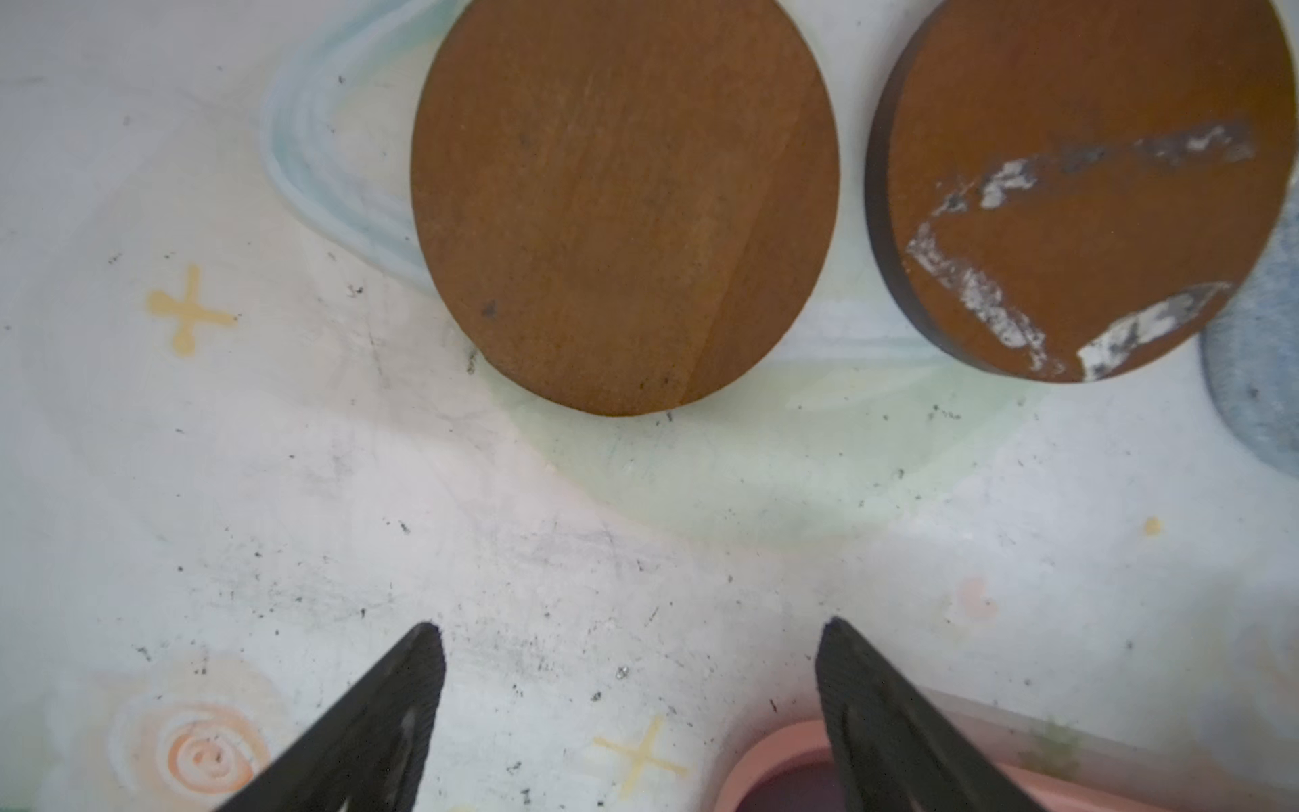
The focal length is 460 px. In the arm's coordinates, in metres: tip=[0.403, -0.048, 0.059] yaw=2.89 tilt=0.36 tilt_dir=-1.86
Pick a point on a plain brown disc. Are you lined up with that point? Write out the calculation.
Plain brown disc: at (622, 204)
Spot straight below the gripper: (626, 550)
Gap right in the image ≈ -0.001 m
Gap up in the image ≈ 0.094 m
Image right, in the arm's axes = (cos(yaw), sin(yaw)) = (cos(2.89), sin(2.89)) = (-0.969, 0.249)
Image up, in the arm's axes = (-sin(yaw), cos(yaw)) = (-0.249, -0.969)
Move = gap right * image right + gap up * image up = -0.001 * (-0.969, 0.249) + 0.094 * (-0.249, -0.969) = (-0.022, -0.091) m
New position = tip + move = (0.403, -0.048) + (-0.022, -0.091) = (0.381, -0.139) m
Length of the move = sqrt((-0.022)^2 + (-0.091)^2) = 0.094 m
Lined up (within 0.02 m)? 0.094 >= 0.02, so no
